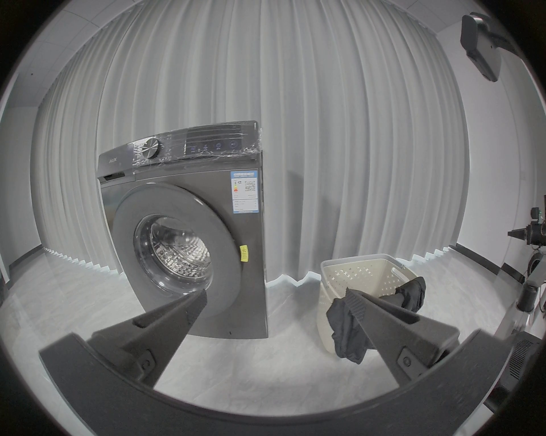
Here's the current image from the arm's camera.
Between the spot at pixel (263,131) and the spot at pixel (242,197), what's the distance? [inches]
About 19.6 inches.

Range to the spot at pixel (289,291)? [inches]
About 35.6 inches.

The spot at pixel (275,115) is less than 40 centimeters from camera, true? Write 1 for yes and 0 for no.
0

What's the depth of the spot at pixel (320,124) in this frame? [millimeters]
About 751 millimeters.

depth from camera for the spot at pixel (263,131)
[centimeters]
About 69.1 centimeters.

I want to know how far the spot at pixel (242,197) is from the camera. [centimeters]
About 38.2 centimeters.

